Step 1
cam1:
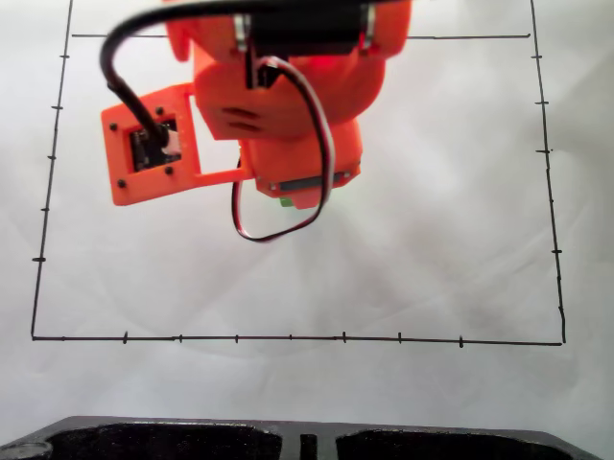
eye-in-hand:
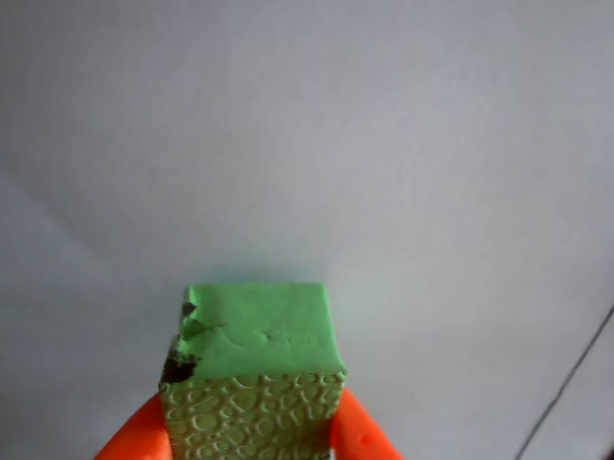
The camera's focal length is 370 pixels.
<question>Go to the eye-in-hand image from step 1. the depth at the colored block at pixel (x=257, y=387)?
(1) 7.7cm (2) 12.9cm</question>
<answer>1</answer>
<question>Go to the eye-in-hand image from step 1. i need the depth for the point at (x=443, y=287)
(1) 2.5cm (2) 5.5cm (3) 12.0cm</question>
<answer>3</answer>
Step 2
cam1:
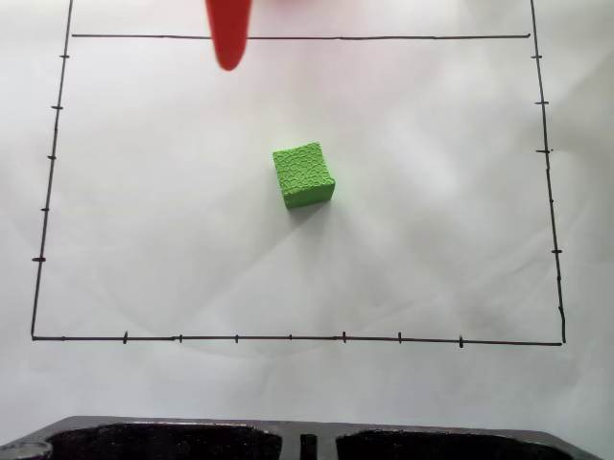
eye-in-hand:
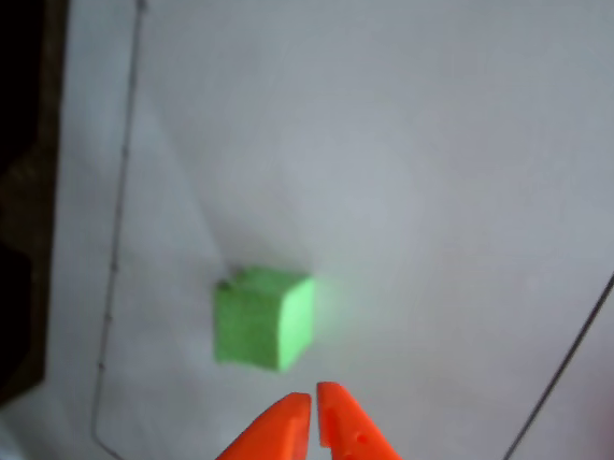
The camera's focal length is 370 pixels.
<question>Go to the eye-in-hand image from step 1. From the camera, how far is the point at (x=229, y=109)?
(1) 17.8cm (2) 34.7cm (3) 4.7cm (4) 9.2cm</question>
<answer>4</answer>
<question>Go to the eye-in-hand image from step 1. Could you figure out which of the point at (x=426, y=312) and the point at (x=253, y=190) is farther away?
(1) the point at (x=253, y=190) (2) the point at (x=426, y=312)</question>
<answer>2</answer>
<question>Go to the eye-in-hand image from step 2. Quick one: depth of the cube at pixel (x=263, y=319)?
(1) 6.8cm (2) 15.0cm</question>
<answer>2</answer>
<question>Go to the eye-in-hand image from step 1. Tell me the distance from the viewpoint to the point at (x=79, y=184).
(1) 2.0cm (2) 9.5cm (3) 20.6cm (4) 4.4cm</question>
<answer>2</answer>
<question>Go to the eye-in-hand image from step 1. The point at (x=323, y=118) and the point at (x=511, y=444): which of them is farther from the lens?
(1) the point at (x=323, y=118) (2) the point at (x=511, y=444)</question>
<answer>2</answer>
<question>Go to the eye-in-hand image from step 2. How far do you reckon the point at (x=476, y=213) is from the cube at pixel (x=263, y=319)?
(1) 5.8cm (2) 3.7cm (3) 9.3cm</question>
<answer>3</answer>
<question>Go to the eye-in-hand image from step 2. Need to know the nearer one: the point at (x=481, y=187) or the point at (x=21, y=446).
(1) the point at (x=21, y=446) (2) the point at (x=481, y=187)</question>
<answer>2</answer>
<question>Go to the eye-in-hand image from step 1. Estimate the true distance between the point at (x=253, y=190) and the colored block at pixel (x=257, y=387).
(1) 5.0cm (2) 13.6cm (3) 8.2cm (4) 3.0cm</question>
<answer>1</answer>
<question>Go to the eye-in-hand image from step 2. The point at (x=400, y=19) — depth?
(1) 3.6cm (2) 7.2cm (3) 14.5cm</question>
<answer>3</answer>
